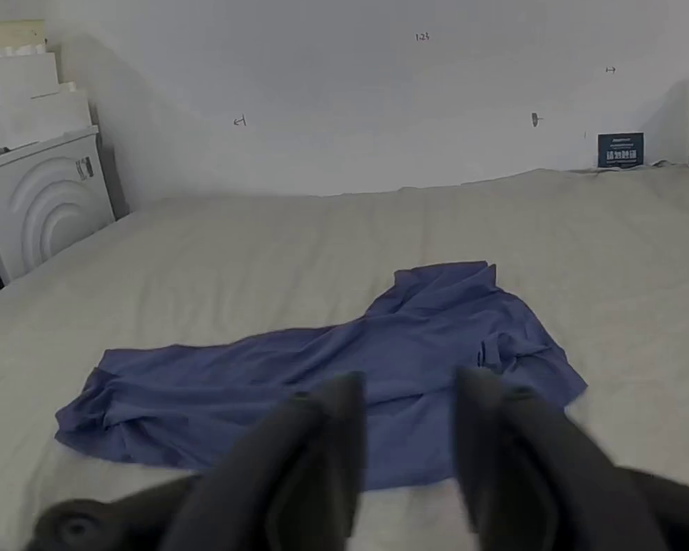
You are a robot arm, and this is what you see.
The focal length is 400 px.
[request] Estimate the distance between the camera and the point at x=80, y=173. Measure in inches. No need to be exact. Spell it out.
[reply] forty-nine inches
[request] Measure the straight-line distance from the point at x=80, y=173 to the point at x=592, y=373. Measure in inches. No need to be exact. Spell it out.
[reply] sixty-three inches
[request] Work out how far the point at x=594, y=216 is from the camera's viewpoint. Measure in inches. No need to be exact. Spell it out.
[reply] twenty-nine inches
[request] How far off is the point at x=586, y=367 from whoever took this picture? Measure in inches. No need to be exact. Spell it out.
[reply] sixteen inches
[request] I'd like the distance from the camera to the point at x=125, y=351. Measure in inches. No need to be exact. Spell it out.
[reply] twenty-three inches
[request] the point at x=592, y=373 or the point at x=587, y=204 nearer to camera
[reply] the point at x=592, y=373
